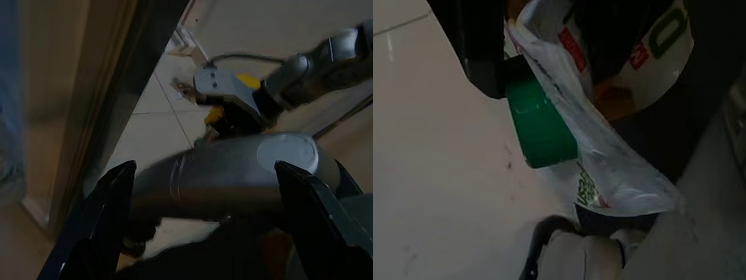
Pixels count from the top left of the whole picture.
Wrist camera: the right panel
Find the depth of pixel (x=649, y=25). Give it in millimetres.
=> The depth is 82 mm.
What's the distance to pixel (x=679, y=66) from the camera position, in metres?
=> Looks like 0.118 m.
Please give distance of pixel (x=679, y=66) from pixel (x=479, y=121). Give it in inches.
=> They're about 21.7 in apart.
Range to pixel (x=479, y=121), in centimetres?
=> 64.9 cm or so.
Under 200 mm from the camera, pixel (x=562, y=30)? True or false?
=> true
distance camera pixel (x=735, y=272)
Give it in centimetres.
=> Roughly 13.5 cm from the viewpoint.
